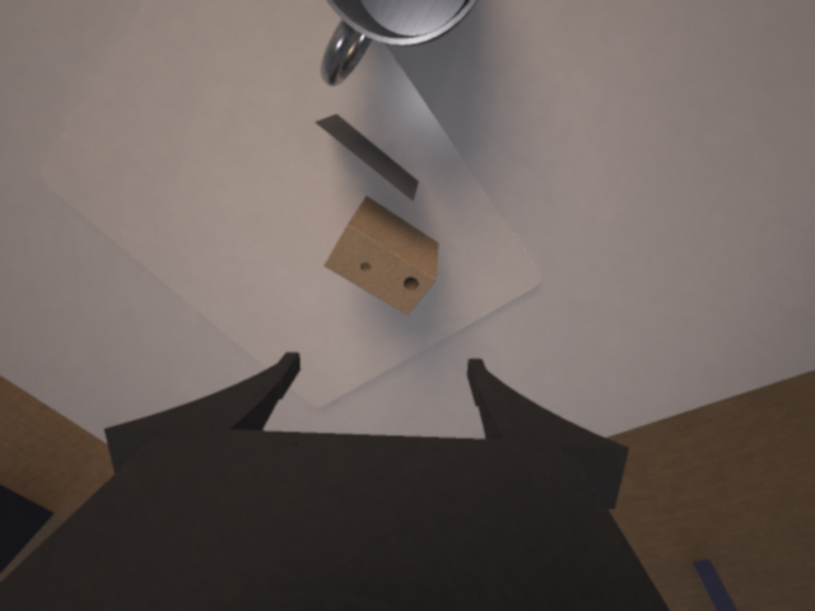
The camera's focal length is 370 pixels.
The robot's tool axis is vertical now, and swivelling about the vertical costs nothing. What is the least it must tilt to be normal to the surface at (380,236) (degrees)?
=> 89
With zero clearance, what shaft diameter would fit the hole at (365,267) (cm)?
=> 0.7
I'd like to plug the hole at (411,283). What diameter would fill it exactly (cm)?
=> 1.0
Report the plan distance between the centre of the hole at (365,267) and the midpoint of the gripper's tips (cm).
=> 2.5
